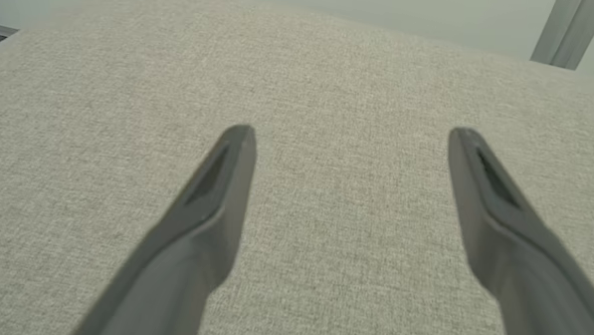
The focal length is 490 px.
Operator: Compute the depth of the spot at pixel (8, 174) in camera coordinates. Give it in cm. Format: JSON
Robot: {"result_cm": 25.2}
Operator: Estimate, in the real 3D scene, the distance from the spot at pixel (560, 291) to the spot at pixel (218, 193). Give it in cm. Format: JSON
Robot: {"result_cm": 5.6}
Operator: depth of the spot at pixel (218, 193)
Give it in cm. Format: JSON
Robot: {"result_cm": 8.7}
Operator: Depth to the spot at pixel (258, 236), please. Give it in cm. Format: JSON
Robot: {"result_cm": 23.3}
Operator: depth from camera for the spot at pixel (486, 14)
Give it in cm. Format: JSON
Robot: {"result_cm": 69.4}
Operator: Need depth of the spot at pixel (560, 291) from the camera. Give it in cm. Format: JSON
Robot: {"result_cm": 6.7}
